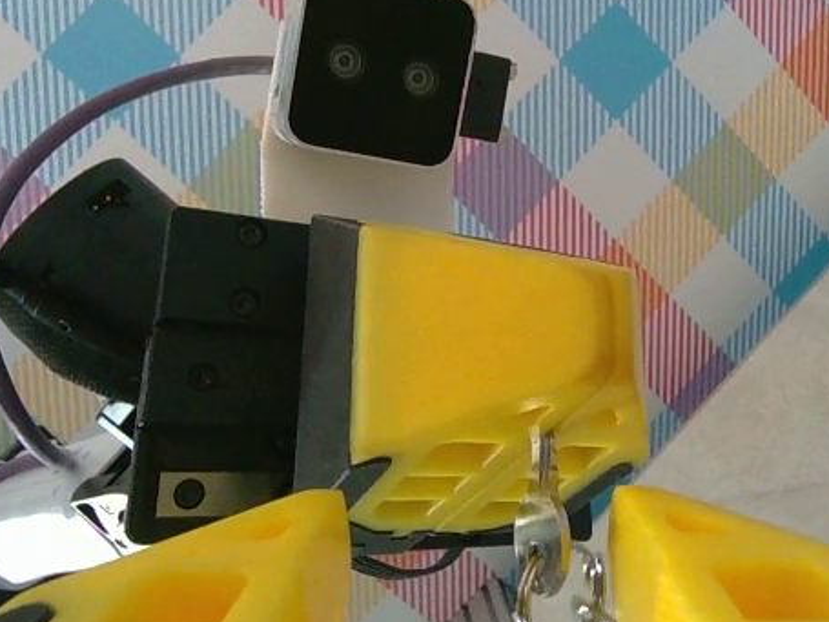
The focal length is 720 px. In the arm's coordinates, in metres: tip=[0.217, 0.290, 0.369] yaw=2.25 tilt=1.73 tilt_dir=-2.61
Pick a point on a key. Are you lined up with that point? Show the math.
Key: at (540, 542)
Going straight down, the gripper lands at: (476, 524)
Gap right in the picture ≈ 0.002 m
Gap up in the picture ≈ 0.004 m
Picture right, in the arm's axes = (cos(yaw), sin(yaw)) = (cos(2.25), sin(2.25)) = (-0.628, 0.778)
Picture up, in the arm's axes = (-sin(yaw), cos(yaw)) = (-0.778, -0.628)
Move = gap right * picture right + gap up * picture up = 0.002 * (-0.628, 0.778) + 0.004 * (-0.778, -0.628) = (-0.004, -0.001) m
Goal = tip + move = (0.217, 0.290) + (-0.004, -0.001) = (0.213, 0.289) m
Length of the move = sqrt((-0.004)^2 + (-0.001)^2) = 0.004 m
Lined up (within 0.02 m)? 0.004 < 0.02, so yes
